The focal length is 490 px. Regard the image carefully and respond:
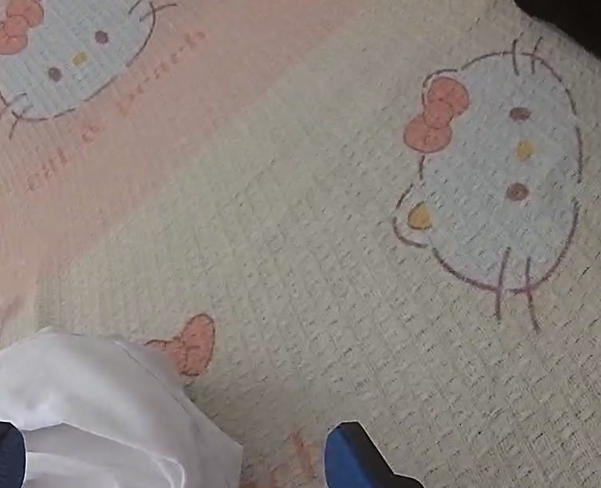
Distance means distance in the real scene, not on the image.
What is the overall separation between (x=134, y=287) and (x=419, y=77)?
0.207m

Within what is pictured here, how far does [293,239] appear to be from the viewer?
9.71 inches

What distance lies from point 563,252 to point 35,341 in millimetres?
220

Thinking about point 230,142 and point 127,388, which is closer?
point 127,388

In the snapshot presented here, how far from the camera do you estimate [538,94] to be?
0.216 metres

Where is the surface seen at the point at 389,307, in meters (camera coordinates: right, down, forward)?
(0.037, 0.025, 0.203)

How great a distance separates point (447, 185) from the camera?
21.8cm

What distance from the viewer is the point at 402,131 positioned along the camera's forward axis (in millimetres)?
248

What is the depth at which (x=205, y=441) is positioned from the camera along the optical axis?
16.5 cm

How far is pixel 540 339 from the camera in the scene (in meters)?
0.165

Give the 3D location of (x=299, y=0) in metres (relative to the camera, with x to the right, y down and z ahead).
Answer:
(0.008, -0.193, 0.362)

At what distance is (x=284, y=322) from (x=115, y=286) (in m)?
0.130

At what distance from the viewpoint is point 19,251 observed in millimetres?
383

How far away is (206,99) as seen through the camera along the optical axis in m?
0.353

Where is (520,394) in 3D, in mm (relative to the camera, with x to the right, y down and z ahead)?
(81, 49, 159)

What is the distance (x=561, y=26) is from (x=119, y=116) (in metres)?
0.351

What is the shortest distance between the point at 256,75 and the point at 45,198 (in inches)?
8.59

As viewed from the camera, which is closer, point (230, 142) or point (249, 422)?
point (249, 422)

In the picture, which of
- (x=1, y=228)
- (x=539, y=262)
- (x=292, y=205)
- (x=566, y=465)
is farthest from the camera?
(x=1, y=228)

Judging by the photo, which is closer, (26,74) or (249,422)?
(249,422)

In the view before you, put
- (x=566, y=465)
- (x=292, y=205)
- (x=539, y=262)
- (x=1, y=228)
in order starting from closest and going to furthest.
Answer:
(x=566, y=465) < (x=539, y=262) < (x=292, y=205) < (x=1, y=228)

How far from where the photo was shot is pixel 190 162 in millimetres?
323

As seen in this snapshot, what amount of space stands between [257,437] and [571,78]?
0.740ft
